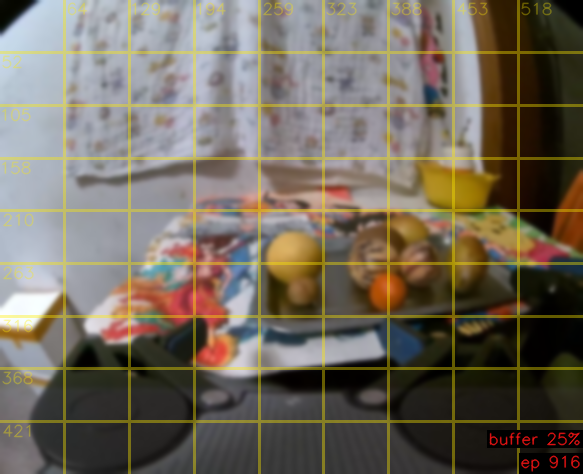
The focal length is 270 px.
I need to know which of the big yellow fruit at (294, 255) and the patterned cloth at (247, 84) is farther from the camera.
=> The patterned cloth.
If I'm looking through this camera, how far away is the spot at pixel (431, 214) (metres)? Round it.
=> 0.54 m.
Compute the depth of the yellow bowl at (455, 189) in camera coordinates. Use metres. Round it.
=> 0.51 m.
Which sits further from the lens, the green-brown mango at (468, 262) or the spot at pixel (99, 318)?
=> The green-brown mango at (468, 262).
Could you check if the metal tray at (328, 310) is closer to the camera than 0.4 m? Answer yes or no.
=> Yes.
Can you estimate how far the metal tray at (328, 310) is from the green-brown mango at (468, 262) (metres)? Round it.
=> 0.15 m.
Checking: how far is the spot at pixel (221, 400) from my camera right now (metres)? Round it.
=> 0.06 m.
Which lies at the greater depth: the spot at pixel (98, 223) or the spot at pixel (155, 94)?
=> The spot at pixel (98, 223).
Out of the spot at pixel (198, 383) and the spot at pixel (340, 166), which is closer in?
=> The spot at pixel (198, 383).
